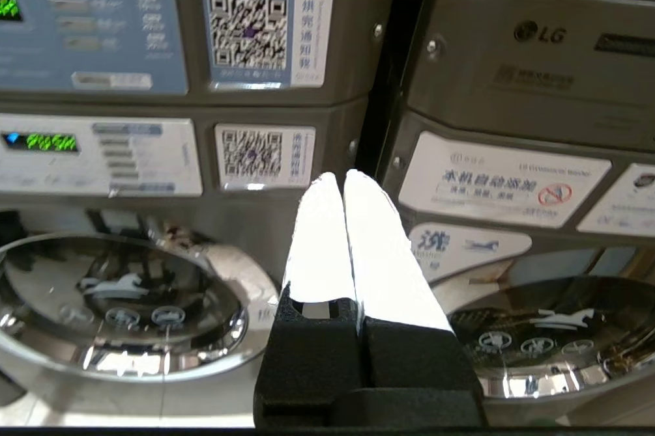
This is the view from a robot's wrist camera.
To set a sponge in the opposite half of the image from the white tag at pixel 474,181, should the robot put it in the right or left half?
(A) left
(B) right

A

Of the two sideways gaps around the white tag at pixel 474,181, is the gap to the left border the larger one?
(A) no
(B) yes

B

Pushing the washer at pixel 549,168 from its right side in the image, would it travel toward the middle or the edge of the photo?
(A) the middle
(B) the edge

A

